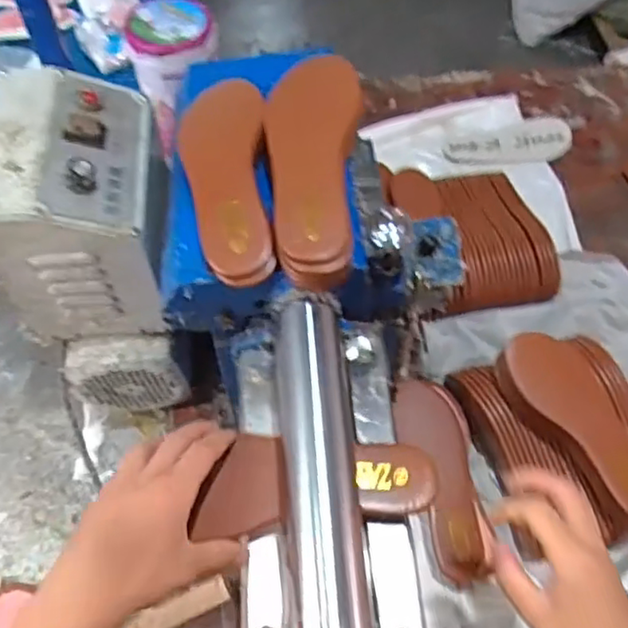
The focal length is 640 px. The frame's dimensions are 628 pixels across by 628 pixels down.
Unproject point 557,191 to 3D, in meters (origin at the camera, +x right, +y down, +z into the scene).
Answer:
(0.394, -0.198, 1.032)

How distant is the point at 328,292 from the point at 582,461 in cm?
37.6

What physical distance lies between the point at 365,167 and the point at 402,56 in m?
2.142

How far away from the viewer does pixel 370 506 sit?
486 millimetres

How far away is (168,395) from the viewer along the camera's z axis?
0.758m

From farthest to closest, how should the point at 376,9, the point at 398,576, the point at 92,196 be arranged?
the point at 376,9
the point at 92,196
the point at 398,576

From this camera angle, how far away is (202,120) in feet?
1.848

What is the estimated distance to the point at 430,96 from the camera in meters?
1.177

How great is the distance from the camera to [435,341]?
2.722ft

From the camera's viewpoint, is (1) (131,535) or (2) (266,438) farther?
(2) (266,438)

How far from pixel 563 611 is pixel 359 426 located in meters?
0.198

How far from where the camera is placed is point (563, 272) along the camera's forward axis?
0.874m

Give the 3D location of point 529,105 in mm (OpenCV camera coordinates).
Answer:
(382, -370, 1131)

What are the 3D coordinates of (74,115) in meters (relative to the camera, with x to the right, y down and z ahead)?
(-0.220, -0.183, 0.586)

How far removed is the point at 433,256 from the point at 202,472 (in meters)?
0.323

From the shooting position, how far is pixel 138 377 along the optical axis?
0.732m

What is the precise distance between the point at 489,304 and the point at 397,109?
1.574 ft

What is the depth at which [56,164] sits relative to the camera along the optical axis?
55.8 cm

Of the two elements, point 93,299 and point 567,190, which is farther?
point 567,190

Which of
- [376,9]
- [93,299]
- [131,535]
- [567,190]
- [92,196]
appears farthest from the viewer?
[376,9]

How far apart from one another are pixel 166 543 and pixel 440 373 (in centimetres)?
48.1

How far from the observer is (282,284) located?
1.709 feet

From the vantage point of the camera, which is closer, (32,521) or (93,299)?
(93,299)
